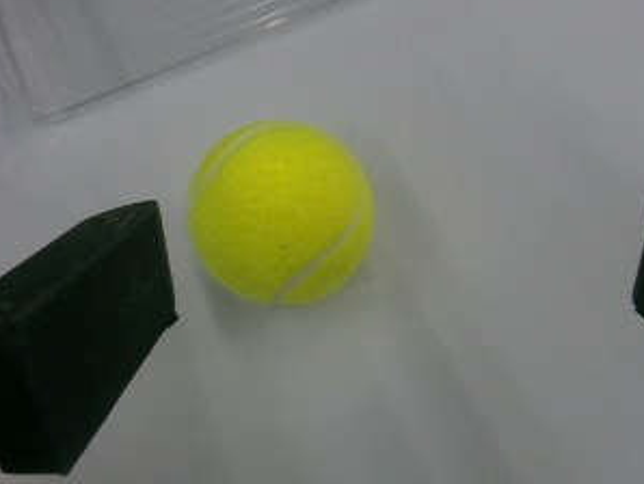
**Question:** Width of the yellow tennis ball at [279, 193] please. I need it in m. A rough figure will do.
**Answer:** 0.06

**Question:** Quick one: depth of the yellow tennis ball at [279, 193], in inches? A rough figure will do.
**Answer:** 6

